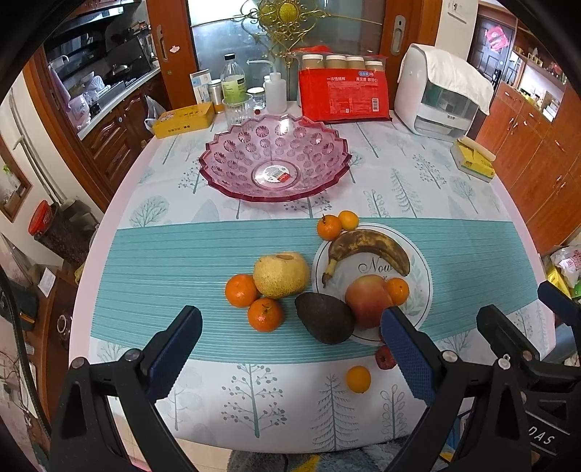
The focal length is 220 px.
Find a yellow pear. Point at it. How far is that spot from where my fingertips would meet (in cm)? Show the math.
Where the fingertips would meet: at (288, 304), depth: about 13.1 cm
Yellow pear: at (281, 274), depth: about 25.7 cm
Ahead = object depth - fingertip depth = 25.7 - 13.1 = 12.6 cm
Right of the fingertips: about -0.8 cm
Down from the fingertips: about -0.2 cm
Total distance = sqrt(ahead^2 + right^2 + down^2) = sqrt(12.6^2 + (-0.8)^2 + (-0.2)^2) = 12.6 cm
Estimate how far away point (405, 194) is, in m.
0.413
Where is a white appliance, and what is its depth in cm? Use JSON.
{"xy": [432, 110], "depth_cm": 44.9}
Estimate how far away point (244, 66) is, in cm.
54.2
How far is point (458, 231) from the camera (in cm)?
36.7
